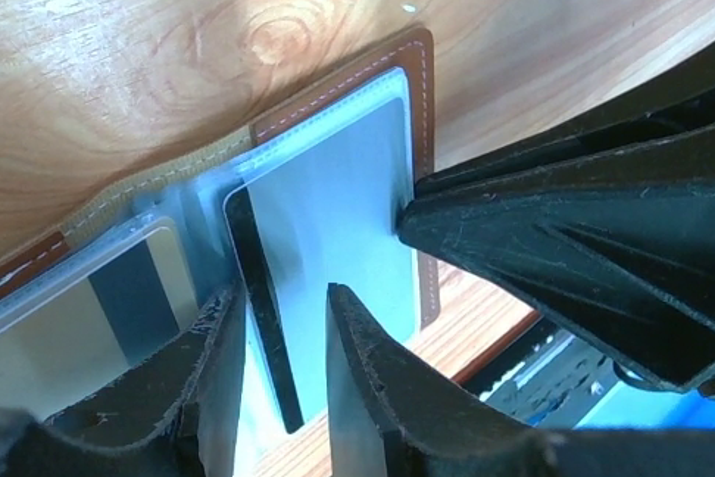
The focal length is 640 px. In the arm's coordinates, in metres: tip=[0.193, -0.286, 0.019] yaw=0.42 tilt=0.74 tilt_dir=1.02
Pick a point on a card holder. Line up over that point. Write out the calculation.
Card holder: at (168, 200)
Spot straight below the gripper: (261, 278)
Error right in the picture ≈ -0.022 m
Error up in the picture ≈ 0.027 m
Picture right, in the arm's axes = (cos(yaw), sin(yaw)) = (cos(0.42), sin(0.42)) = (0.913, 0.408)
Picture up, in the arm's axes = (-sin(yaw), cos(yaw)) = (-0.408, 0.913)
Move = error right · picture right + error up · picture up = -0.022 · (0.913, 0.408) + 0.027 · (-0.408, 0.913) = (-0.031, 0.016) m
New position = tip + move = (0.193, -0.286) + (-0.031, 0.016) = (0.162, -0.270) m
Length of the move = √((-0.031)² + 0.016²) = 0.035 m
Already lined up (within 0.02 m)? 0.035 ≥ 0.02, so no
